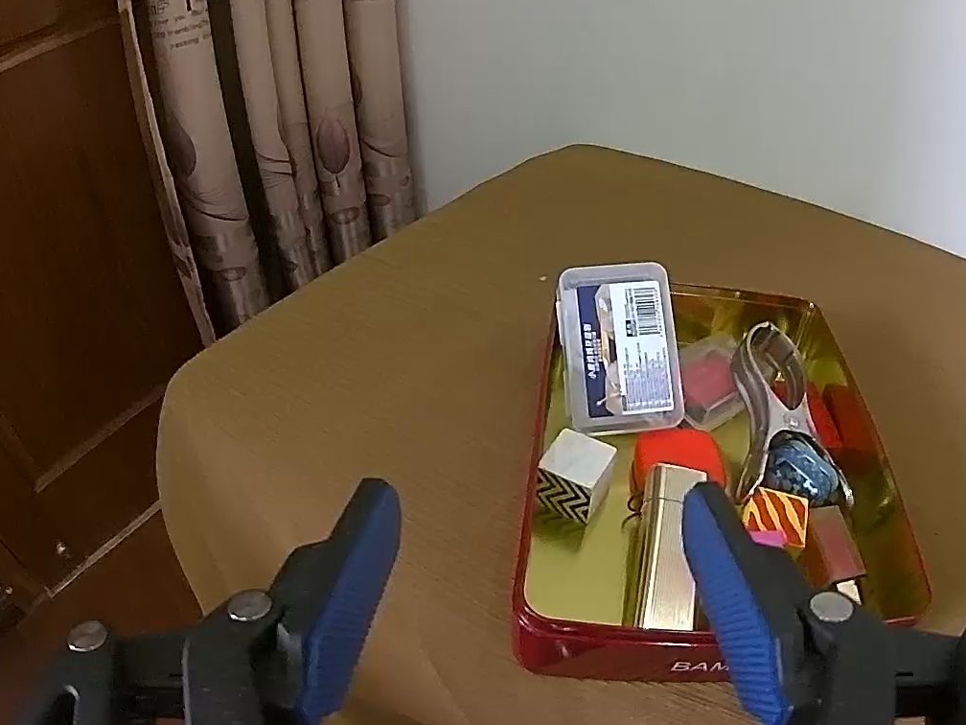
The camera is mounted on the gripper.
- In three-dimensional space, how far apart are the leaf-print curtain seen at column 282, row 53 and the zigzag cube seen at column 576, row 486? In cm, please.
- 75 cm
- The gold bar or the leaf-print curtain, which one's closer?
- the gold bar
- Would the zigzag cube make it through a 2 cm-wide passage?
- no
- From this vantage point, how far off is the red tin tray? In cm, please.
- 27 cm
